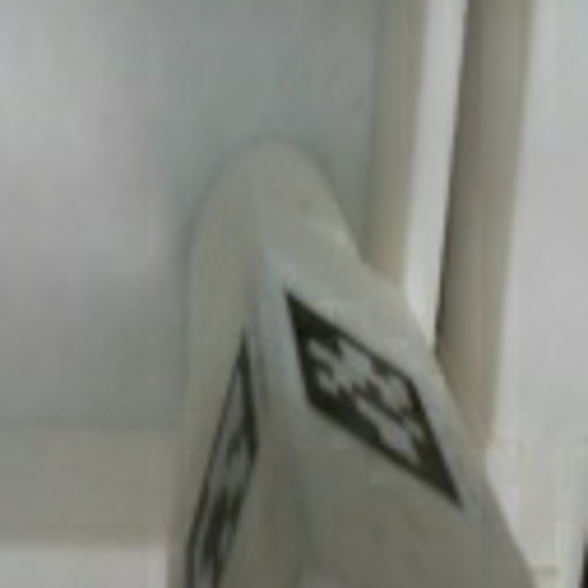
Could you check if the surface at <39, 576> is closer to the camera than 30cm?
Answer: Yep.
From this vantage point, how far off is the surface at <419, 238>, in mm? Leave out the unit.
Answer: 122
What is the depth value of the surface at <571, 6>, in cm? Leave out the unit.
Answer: 11.7
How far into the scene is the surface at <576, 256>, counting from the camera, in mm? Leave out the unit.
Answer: 126
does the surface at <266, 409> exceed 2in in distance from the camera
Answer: Yep.
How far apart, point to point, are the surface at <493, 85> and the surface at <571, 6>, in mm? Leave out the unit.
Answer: 14
